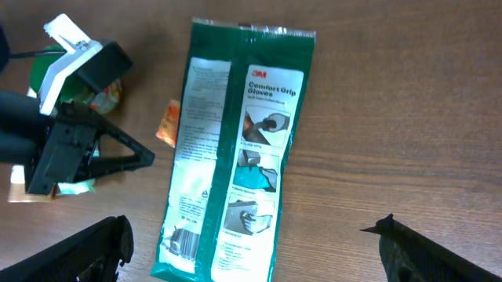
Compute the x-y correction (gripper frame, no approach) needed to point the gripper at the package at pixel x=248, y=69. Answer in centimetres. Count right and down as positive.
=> -0.2, -2.5
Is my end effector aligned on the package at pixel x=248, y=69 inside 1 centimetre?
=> nope
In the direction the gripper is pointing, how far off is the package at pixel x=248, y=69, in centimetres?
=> 21.8
